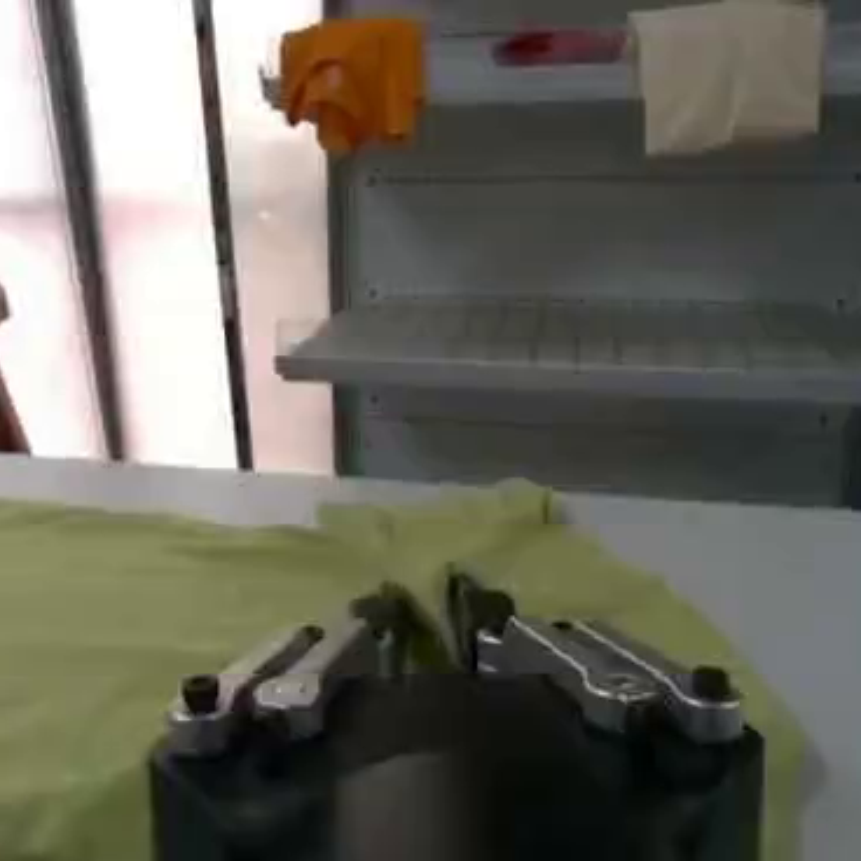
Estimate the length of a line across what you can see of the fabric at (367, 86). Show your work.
Actual size: about 18.1 cm
Endpoints: (281, 86), (422, 86)
Apparent size = 422 - 281 = 141 px
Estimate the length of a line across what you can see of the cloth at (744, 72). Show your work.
Actual size: about 19.4 cm
Endpoints: (640, 85), (821, 63)
Apparent size = sqrt((821 - 640)^2 + (85 - 63)^2) = 182 px
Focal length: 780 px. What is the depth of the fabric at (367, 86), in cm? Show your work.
Distance from the camera = focal length * actual size / apparent size = 780 * 18.1 / 141 = 100.1 cm
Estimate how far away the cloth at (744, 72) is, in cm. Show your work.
Distance from the camera = focal length * actual size / apparent size = 780 * 19.4 / 182 = 83.1 cm
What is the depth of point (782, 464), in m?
1.321
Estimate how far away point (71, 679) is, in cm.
34.1
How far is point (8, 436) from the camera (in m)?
1.624
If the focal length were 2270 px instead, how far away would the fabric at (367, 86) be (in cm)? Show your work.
Distance from the camera = focal length * actual size / apparent size = 2270 * 18.1 / 141 = 291.4 cm
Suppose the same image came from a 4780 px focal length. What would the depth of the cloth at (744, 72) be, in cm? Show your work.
Distance from the camera = focal length * actual size / apparent size = 4780 * 19.4 / 182 = 509.5 cm
